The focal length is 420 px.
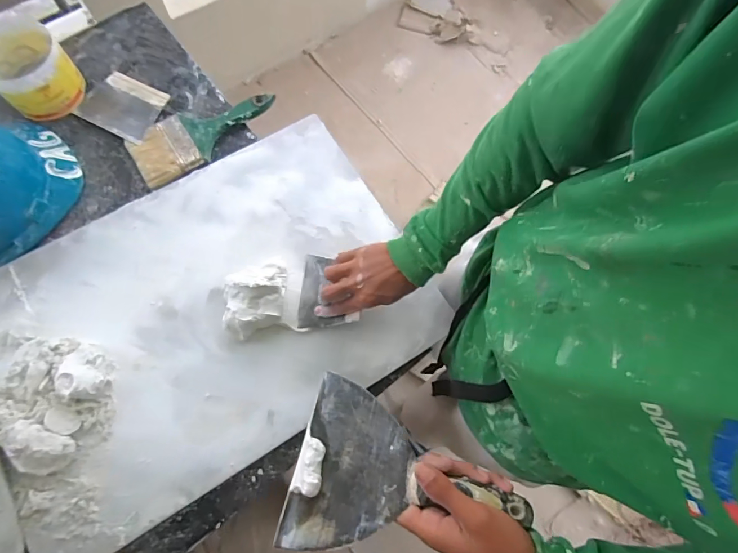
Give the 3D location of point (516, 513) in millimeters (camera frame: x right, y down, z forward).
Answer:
(129, 208, 361)

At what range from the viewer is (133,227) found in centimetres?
60.1

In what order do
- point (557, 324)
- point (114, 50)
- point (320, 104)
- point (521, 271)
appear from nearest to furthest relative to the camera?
point (557, 324) < point (521, 271) < point (114, 50) < point (320, 104)

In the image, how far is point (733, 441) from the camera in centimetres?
21.4

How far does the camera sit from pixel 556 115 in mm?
355

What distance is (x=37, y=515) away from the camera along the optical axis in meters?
0.478

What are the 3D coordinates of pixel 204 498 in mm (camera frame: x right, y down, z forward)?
(-208, 280, 513)

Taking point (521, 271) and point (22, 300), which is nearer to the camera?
point (521, 271)

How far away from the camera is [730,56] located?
0.696ft

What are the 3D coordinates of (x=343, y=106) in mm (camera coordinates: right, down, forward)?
(-101, -656, 1624)

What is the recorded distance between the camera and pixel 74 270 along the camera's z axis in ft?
1.879

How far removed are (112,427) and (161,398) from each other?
67mm

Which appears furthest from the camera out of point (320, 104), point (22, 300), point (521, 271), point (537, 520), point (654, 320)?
point (320, 104)

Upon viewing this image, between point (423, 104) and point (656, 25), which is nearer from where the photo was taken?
point (656, 25)

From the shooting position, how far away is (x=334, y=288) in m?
0.525

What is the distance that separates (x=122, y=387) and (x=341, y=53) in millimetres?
1593

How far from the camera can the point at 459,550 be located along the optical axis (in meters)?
0.331

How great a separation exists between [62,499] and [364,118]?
1.483 meters

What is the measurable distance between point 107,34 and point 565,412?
0.890 meters

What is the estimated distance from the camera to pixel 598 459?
13.47 inches

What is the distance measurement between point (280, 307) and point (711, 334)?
17.70 inches

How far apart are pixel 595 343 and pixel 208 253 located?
50.1 cm

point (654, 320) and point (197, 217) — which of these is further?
point (197, 217)
